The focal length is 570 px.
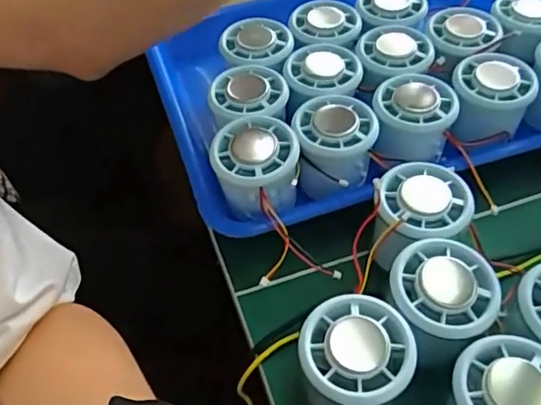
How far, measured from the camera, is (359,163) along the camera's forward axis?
0.373m

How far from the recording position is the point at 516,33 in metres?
0.419

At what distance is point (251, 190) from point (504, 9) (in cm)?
25.3

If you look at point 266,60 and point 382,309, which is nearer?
point 382,309

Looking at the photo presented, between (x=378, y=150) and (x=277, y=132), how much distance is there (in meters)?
0.067

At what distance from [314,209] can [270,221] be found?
0.105 ft

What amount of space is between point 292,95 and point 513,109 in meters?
0.150

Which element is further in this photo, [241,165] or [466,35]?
[466,35]

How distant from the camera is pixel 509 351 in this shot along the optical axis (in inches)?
10.93

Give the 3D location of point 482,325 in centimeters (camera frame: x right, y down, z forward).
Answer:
(10.8, 6.2, 28.7)

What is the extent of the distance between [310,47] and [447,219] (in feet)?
0.577

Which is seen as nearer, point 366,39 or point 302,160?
point 302,160

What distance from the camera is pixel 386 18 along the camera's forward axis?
44.0 cm

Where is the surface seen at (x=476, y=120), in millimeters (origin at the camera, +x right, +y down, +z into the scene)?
(139, -56, 382)

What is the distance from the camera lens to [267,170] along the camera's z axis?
35.2 centimetres

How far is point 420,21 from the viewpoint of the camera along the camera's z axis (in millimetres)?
445

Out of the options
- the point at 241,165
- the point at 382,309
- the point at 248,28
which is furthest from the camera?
the point at 248,28

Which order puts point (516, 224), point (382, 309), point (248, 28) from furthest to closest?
point (248, 28) → point (516, 224) → point (382, 309)

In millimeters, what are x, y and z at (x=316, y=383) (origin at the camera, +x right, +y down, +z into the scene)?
(22, 87, 271)

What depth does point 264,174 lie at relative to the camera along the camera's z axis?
0.350 metres

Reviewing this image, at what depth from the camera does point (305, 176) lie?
0.381 meters

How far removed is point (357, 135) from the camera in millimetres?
363

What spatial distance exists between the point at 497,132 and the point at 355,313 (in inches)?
7.22
